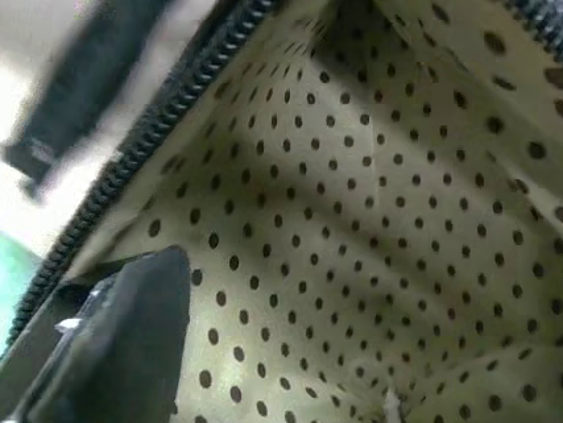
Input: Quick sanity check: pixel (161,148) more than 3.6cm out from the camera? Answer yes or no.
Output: yes
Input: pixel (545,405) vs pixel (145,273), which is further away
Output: pixel (545,405)
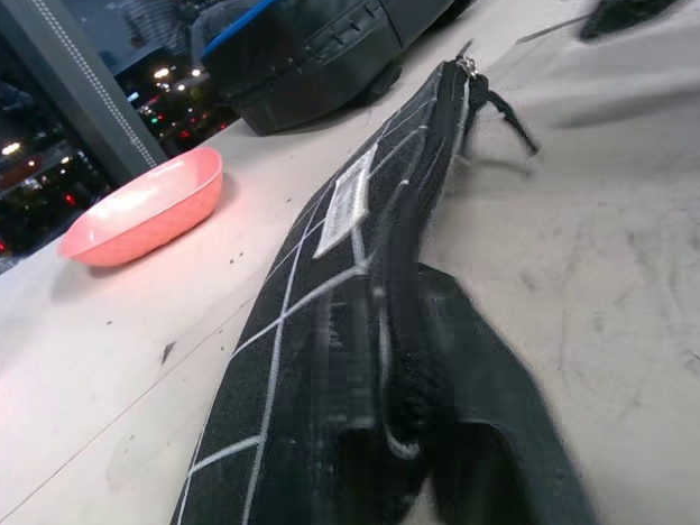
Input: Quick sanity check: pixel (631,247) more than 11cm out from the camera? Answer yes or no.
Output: yes
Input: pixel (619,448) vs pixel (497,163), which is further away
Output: pixel (497,163)
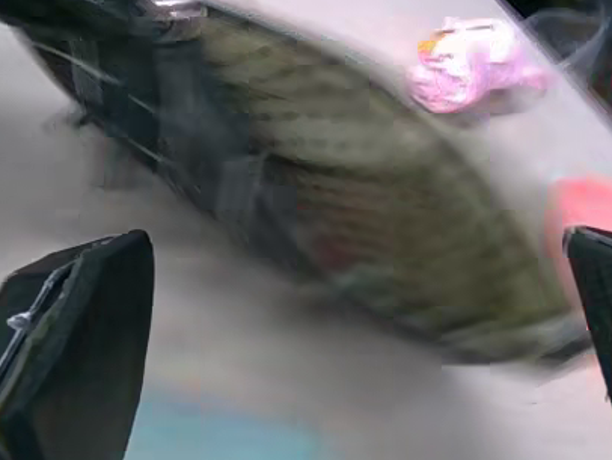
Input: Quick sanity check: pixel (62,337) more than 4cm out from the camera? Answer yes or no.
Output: yes
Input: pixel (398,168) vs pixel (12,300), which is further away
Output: pixel (398,168)
